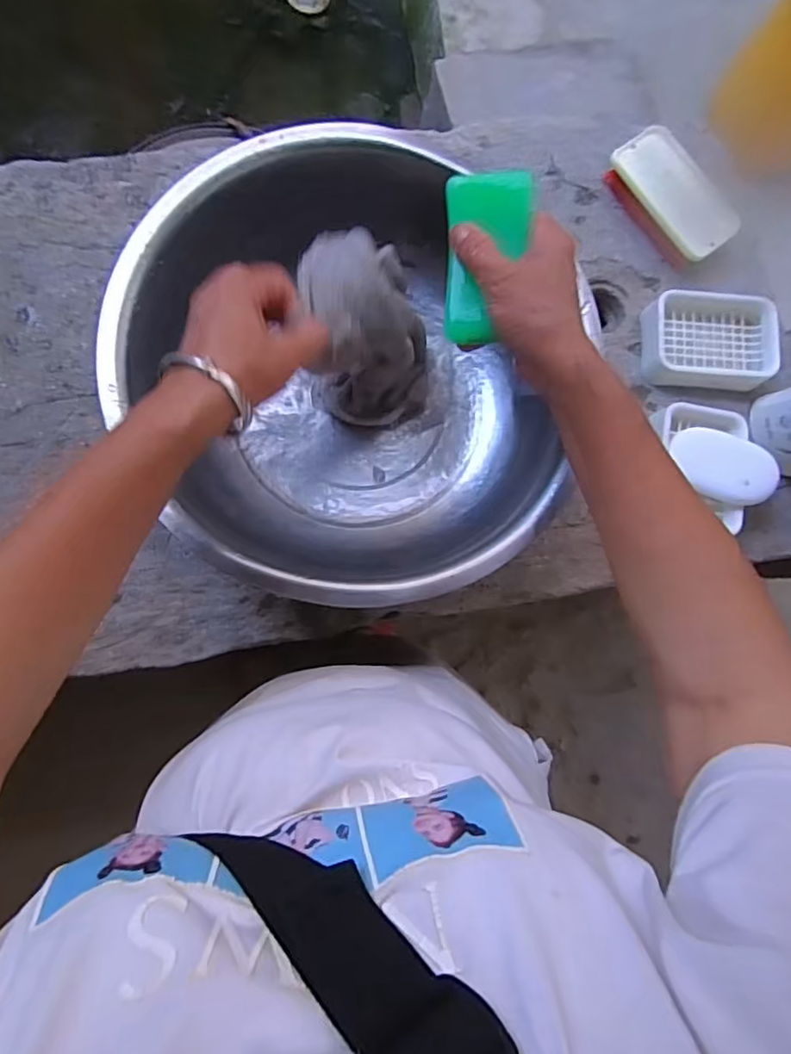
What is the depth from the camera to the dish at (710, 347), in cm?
53.5
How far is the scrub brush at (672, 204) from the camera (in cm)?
54.7
